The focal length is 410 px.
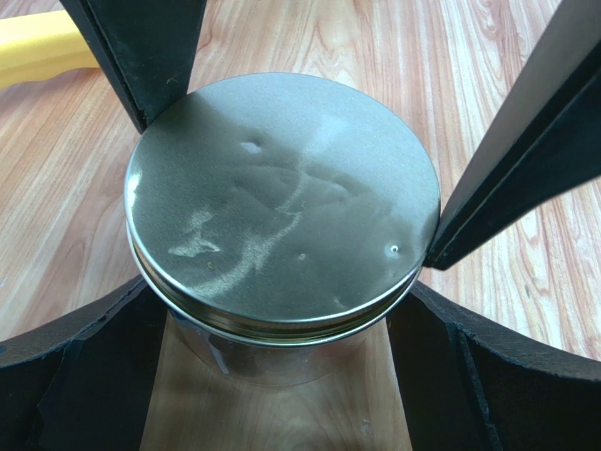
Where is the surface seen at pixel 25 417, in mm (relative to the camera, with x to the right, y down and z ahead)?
(-44, 30, 62)

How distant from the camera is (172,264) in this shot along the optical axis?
89 mm

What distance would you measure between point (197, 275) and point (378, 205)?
47 mm

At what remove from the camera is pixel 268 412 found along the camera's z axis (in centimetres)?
13.6

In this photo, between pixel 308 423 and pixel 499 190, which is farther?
pixel 308 423

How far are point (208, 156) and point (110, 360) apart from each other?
55 mm

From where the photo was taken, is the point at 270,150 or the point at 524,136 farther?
the point at 270,150

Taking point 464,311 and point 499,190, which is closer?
point 499,190

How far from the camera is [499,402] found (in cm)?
7.3

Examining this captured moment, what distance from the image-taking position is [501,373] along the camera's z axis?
7.2cm

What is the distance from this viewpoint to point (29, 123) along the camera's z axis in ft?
0.622

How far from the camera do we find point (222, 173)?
103 mm

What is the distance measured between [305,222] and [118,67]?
57mm

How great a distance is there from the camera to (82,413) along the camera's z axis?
7.9 cm

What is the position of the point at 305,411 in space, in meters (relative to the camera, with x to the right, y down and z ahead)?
(0.001, 0.063, 0.137)

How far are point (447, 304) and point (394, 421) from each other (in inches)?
2.15

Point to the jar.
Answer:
(277, 354)

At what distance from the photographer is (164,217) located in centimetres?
9.5
